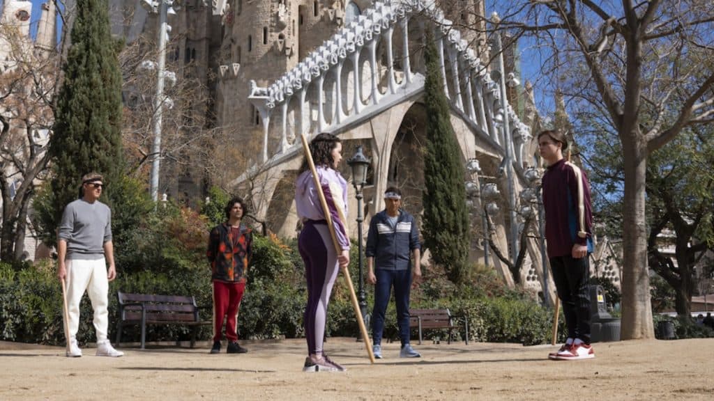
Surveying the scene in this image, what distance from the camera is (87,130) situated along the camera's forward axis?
12195 millimetres

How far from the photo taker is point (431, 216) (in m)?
20.5

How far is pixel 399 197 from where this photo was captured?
6.59 m

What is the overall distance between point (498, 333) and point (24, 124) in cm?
1849

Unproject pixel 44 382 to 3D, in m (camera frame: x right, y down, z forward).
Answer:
(-1.78, 1.04, 3.92)

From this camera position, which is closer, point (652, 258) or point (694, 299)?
point (652, 258)

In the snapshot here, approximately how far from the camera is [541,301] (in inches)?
1050

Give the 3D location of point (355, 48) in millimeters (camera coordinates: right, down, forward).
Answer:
(-71, -6243, 28172)

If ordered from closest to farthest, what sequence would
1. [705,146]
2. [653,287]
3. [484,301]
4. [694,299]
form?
[484,301]
[705,146]
[653,287]
[694,299]

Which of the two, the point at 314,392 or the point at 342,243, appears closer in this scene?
the point at 314,392

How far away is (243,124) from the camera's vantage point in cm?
3119

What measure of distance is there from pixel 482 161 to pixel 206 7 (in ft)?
60.7

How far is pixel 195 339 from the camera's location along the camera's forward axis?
9320mm

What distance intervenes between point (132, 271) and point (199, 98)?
18.7m

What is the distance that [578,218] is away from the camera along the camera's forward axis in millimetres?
5125

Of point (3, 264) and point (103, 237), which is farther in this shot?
point (3, 264)

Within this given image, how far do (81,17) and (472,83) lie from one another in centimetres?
2110

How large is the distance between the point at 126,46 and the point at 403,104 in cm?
1440

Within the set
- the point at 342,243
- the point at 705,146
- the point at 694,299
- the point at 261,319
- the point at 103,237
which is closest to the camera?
the point at 342,243

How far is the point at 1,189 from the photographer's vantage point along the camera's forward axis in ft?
46.4

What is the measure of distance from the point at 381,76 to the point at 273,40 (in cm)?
546

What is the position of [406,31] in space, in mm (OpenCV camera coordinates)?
(2098, -7117, 28938)

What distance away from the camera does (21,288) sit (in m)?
8.34
